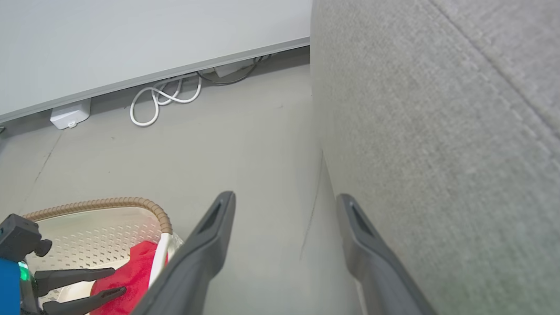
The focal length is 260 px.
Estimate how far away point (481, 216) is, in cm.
8.2
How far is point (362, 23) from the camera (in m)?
0.161
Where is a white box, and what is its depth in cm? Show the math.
Pixel: (70, 115)
Edges: (50, 121), (89, 110)
Size in the image = sqrt((89 - 50)**2 + (121 - 110)**2) = 41 px
Real size ~ 10.0 cm
Depth = focal length * real size / size in the image = 260 * 10.0 / 41 = 63.4 cm
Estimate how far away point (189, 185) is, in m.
0.509
